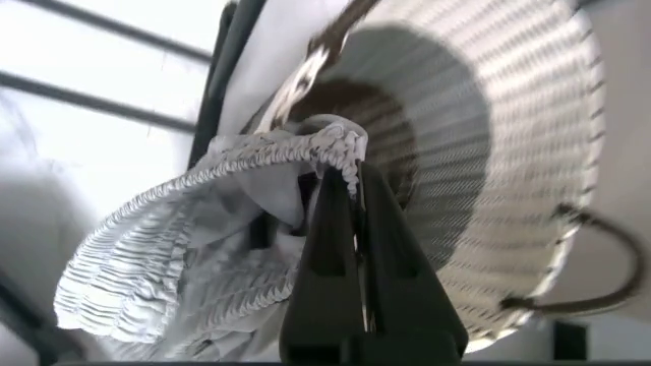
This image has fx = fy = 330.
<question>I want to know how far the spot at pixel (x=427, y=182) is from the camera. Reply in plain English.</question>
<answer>The spot at pixel (x=427, y=182) is at a depth of 61 cm.</answer>
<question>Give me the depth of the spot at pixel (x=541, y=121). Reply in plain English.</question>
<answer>Along the camera's viewing axis, the spot at pixel (x=541, y=121) is 46 cm out.</answer>
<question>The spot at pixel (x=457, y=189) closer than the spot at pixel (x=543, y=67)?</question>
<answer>No</answer>
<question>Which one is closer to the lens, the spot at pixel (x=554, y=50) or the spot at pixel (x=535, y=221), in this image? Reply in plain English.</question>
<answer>Looking at the spot at pixel (x=554, y=50) and the spot at pixel (x=535, y=221), what sits nearer the lens is the spot at pixel (x=535, y=221).</answer>
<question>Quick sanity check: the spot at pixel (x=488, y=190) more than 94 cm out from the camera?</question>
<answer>No</answer>
